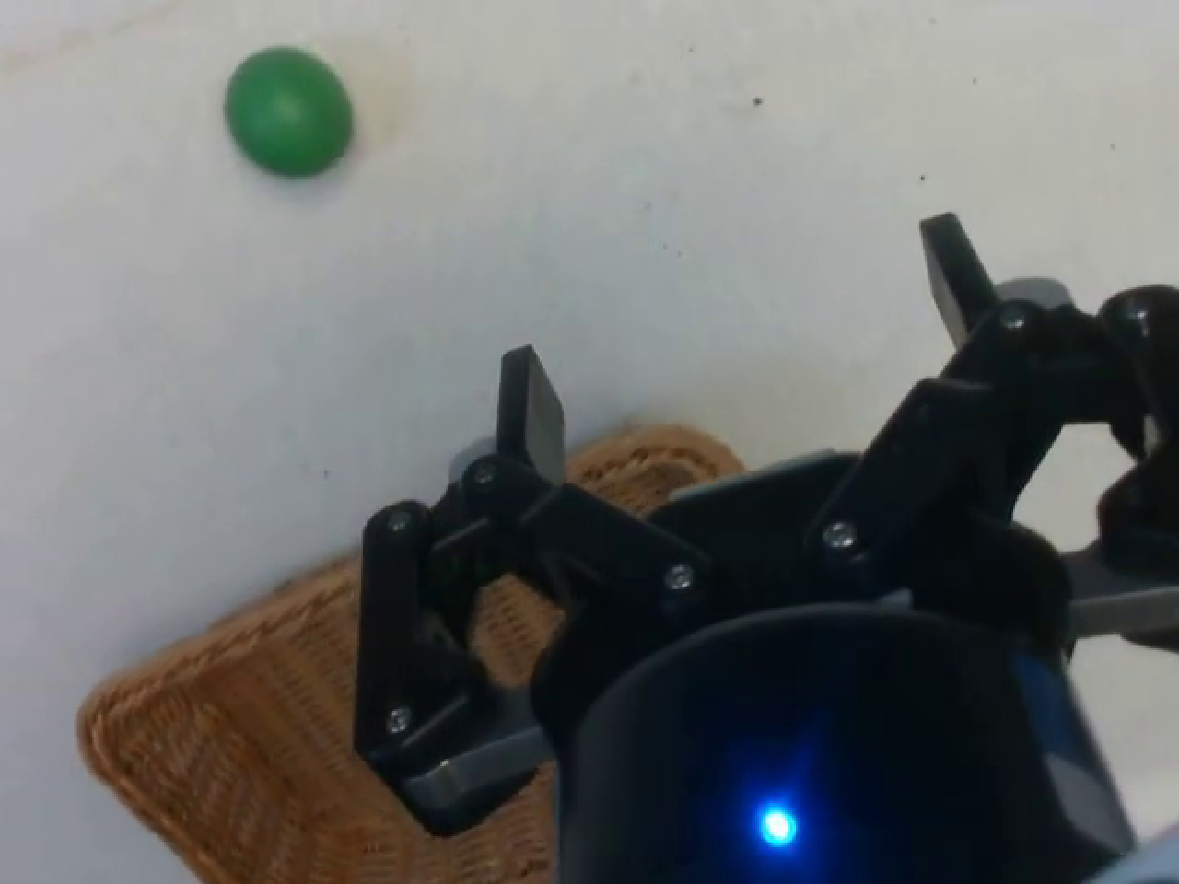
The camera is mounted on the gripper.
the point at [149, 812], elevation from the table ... 2.6 in
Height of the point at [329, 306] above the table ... 0.0 in
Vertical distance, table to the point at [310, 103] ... 1.4 in
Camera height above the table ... 17.1 in
